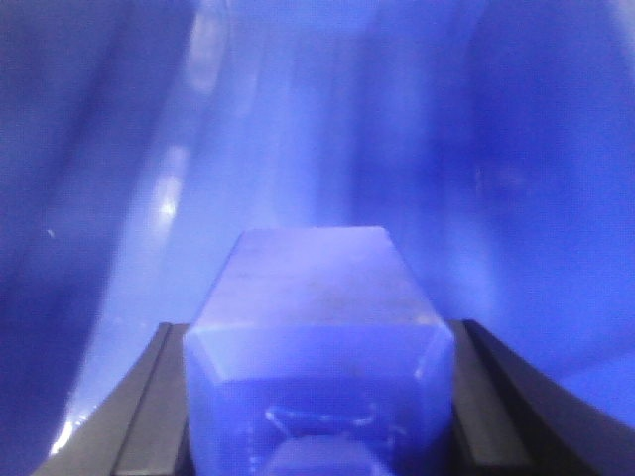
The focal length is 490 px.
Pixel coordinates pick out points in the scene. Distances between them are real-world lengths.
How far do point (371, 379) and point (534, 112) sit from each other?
29.5 centimetres

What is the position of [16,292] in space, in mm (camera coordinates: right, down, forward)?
(-188, 44, 310)

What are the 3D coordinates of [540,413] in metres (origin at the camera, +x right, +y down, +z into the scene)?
(0.033, 0.028, 0.073)

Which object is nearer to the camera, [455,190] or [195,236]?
[195,236]

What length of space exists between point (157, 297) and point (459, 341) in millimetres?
261

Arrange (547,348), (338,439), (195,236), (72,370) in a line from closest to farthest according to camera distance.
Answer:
(338,439)
(547,348)
(72,370)
(195,236)

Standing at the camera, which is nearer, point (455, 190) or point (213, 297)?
point (213, 297)

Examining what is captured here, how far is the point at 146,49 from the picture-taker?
0.43 meters

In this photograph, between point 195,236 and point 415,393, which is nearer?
point 415,393

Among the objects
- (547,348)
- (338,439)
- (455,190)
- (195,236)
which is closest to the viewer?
(338,439)

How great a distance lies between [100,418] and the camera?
7.8cm

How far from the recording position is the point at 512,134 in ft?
1.14

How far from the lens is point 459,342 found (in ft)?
0.32

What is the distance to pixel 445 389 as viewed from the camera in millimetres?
77

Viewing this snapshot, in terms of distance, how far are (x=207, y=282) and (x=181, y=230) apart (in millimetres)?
45

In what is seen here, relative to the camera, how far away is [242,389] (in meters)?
0.07

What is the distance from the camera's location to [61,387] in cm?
28.8

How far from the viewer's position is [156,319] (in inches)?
12.37

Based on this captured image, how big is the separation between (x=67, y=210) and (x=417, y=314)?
0.33 m

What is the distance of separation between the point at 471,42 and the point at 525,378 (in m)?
0.44

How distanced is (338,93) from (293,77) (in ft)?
0.14

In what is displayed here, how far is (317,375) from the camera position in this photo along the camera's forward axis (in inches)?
2.85

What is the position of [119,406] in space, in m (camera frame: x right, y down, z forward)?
(-0.032, 0.031, 0.082)
